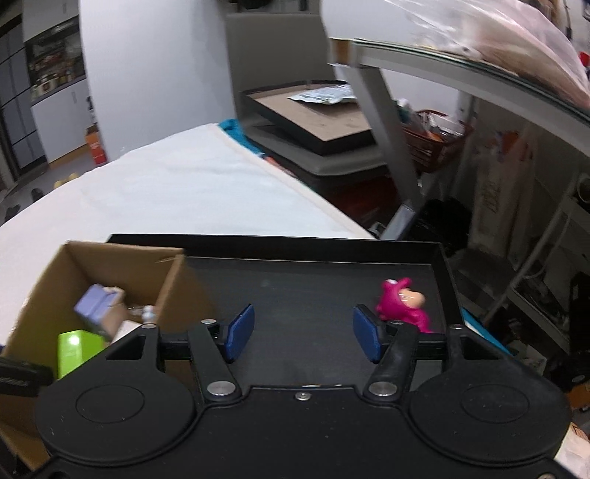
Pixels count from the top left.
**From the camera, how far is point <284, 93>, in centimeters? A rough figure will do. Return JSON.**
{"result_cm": 72}

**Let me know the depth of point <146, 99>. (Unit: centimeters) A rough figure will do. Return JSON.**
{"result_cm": 117}

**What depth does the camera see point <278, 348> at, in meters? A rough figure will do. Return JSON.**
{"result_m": 0.23}

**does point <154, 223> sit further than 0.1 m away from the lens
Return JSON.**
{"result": true}

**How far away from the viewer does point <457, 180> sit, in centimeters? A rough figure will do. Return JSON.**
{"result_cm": 66}

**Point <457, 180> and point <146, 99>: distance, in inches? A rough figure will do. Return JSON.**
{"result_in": 59}

